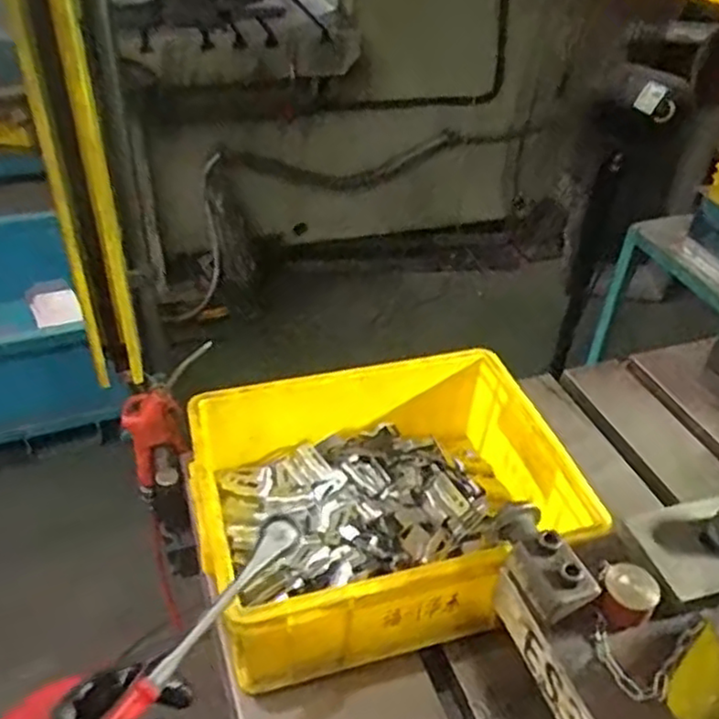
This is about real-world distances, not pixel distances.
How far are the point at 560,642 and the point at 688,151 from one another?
6.664 ft

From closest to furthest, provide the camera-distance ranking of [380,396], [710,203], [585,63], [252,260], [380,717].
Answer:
[380,717] → [380,396] → [710,203] → [585,63] → [252,260]

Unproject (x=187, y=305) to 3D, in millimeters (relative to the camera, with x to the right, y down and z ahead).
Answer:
(-651, -207, 2675)

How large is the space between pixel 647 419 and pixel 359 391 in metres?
0.359

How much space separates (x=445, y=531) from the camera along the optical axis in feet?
2.346

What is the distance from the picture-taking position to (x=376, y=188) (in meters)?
2.846

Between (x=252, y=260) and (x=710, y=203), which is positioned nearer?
(x=710, y=203)

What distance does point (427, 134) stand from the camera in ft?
8.657

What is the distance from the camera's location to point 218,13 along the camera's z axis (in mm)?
2164

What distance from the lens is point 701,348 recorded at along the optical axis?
1014 mm

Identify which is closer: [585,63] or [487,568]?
[487,568]

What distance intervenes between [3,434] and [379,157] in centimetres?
165.1

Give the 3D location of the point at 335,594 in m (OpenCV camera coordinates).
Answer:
(-0.019, 0.181, 0.544)

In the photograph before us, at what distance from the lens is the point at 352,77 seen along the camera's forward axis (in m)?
2.542

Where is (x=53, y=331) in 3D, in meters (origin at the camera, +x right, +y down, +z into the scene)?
(-0.813, -0.074, 1.873)

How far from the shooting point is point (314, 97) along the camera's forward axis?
2460 millimetres

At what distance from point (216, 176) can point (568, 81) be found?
1436mm

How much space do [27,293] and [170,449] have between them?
5.800 ft

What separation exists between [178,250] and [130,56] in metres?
0.783

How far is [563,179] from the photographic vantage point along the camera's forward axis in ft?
6.692

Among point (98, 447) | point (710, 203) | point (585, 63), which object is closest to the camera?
point (710, 203)

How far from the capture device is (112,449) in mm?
2252

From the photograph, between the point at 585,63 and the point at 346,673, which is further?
the point at 585,63
